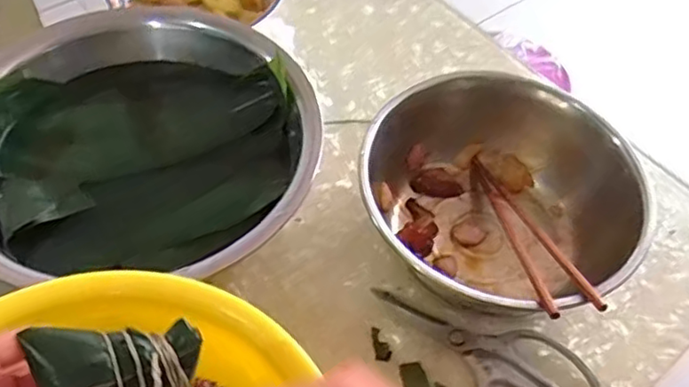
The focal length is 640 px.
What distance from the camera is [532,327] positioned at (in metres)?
0.574

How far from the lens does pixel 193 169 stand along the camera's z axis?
2.021ft

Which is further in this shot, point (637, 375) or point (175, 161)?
point (175, 161)

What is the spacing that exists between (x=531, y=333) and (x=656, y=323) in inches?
5.02

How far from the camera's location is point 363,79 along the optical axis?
753 mm

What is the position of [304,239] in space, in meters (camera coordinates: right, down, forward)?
(-0.039, 0.044, 0.618)

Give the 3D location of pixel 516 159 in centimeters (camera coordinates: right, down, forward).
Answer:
(17.9, -3.6, 66.8)

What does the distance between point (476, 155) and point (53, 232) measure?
41.7 centimetres

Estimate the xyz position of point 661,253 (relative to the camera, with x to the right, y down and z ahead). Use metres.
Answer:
(0.317, 0.060, 0.641)

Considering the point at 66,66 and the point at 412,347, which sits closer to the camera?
the point at 412,347

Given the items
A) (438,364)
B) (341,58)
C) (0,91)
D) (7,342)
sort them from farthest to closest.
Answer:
(341,58)
(0,91)
(438,364)
(7,342)

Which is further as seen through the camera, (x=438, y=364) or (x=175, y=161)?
(x=175, y=161)

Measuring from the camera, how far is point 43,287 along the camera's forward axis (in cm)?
43.5

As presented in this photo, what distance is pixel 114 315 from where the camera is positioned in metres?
0.440

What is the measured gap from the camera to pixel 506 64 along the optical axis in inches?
30.97

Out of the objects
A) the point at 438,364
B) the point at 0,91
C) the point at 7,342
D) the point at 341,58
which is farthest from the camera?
the point at 341,58

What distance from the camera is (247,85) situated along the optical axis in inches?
25.57

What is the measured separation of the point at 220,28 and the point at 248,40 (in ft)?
0.094

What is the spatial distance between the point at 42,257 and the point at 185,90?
0.222 metres

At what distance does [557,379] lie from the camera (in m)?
0.556

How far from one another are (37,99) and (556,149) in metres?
0.526

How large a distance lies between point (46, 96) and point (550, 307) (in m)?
0.525

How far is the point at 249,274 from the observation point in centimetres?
60.5
